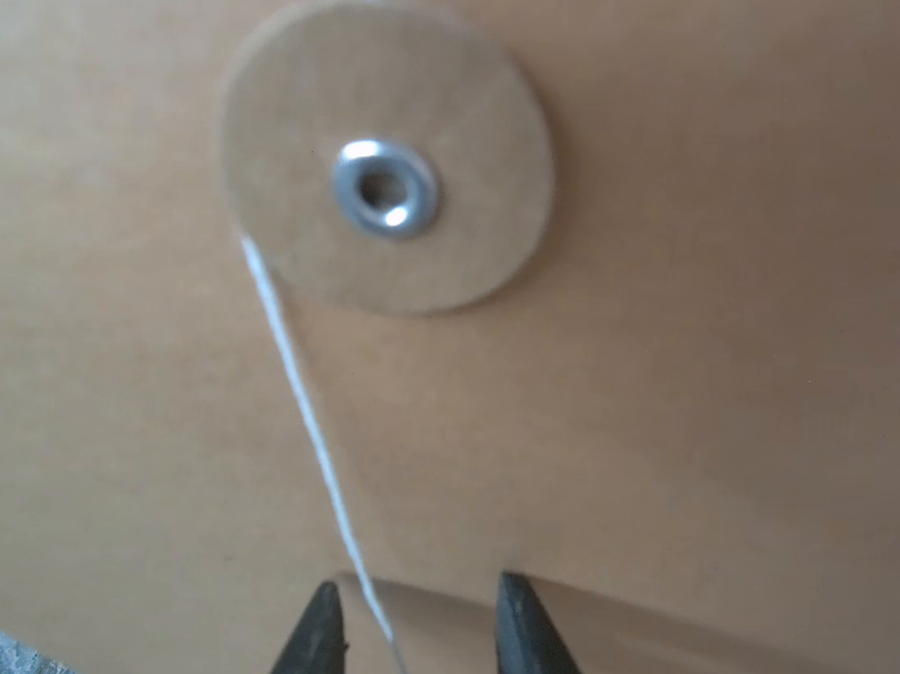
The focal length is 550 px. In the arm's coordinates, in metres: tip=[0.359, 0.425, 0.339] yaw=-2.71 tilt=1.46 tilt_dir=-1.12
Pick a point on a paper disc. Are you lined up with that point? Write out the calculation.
Paper disc: at (388, 156)
Going straight down, the gripper lands at: (430, 610)
Offset right in the picture ≈ 0.007 m (measured in the arm's xy plane; from this camera angle, the point appears left of the landing spot)
Offset up in the picture ≈ -0.002 m
Picture right, in the arm's axes = (cos(yaw), sin(yaw)) = (cos(-2.71), sin(-2.71)) = (-0.908, -0.418)
Picture up, in the arm's axes = (-sin(yaw), cos(yaw)) = (0.418, -0.908)
Move = offset right * picture right + offset up * picture up = 0.007 * (-0.908, -0.418) + (-0.002) * (0.418, -0.908) = (-0.007, -0.001) m
Target = tip + move = (0.359, 0.425) + (-0.007, -0.001) = (0.352, 0.424) m
Length of the move = sqrt((-0.007)^2 + (-0.001)^2) = 0.007 m
Lined up (within 0.02 m)? 0.007 < 0.02, so yes
